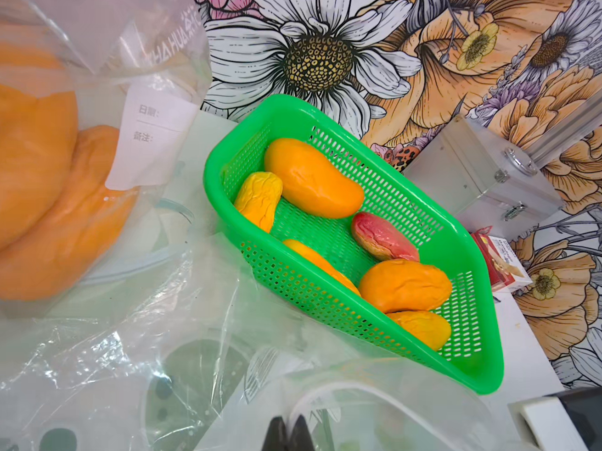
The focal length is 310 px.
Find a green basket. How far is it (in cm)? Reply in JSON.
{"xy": [467, 359], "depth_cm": 36.7}
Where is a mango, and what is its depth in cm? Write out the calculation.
Pixel: (317, 187)
Edges: (268, 146), (350, 215)
Apparent size = sqrt((350 - 268)^2 + (215 - 146)^2) = 107 px
True size ≈ 14.5 cm
Distance = focal length * true size / apparent size = 310 * 14.5 / 107 = 42.0 cm
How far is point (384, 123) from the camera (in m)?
0.569
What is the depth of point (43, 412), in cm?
21.8
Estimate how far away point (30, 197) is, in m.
0.192
